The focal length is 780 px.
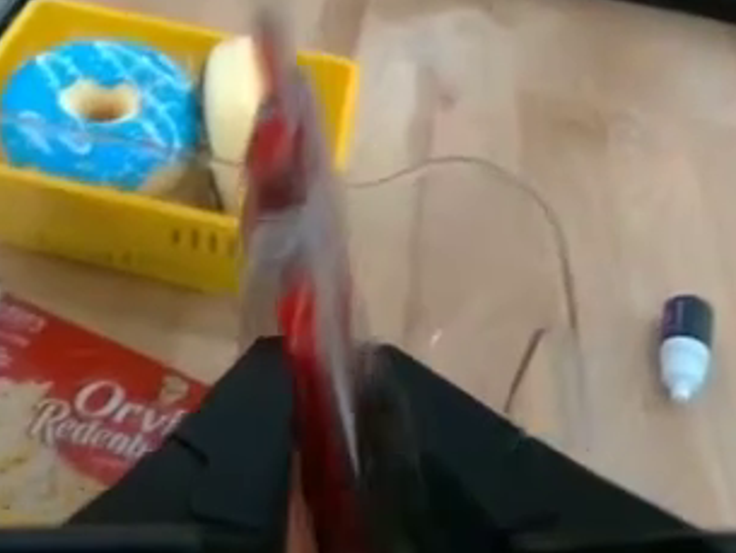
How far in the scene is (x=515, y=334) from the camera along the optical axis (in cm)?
33.9

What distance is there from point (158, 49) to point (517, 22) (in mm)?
259

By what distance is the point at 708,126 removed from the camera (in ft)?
1.527

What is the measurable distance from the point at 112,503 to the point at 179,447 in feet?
0.037

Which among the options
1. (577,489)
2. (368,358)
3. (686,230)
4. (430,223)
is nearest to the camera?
(577,489)

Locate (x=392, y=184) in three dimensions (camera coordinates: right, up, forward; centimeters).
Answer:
(1.0, 4.5, 38.1)

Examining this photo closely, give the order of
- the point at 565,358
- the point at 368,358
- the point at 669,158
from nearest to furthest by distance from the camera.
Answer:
the point at 368,358 → the point at 565,358 → the point at 669,158

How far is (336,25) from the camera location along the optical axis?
0.459 m

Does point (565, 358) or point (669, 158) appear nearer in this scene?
point (565, 358)

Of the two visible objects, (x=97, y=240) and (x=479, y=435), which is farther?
(x=97, y=240)

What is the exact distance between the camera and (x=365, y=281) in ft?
1.115

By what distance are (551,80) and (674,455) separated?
23.1 centimetres

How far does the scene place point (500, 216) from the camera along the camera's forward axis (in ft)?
1.257

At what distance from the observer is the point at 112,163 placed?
0.269 metres

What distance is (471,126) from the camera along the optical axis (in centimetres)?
42.2

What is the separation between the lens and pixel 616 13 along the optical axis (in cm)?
52.9

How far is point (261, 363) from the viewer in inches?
3.70

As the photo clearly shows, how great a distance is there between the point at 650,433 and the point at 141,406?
0.198 meters

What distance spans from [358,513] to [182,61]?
27.4cm

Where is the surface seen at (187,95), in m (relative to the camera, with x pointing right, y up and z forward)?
(-0.071, 0.071, 0.295)

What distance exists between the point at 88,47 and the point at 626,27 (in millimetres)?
359

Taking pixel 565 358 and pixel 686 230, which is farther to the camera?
pixel 686 230

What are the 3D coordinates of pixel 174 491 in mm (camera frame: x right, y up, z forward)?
(-16, -17, 63)
